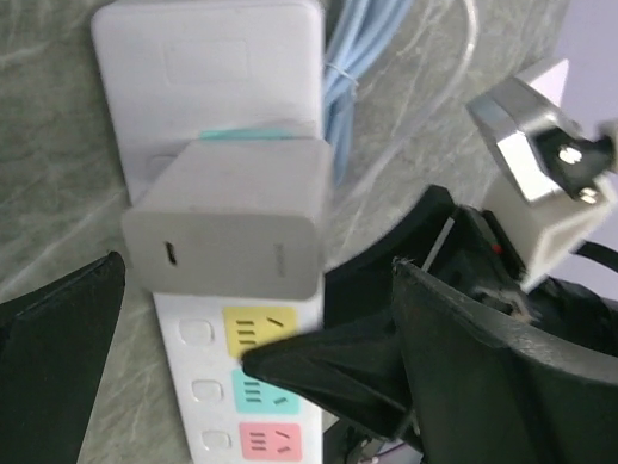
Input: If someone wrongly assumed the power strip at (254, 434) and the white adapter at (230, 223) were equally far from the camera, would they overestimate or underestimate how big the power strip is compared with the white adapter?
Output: underestimate
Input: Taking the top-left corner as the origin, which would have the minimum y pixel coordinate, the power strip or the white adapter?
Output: the white adapter
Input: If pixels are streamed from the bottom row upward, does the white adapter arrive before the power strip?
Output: no
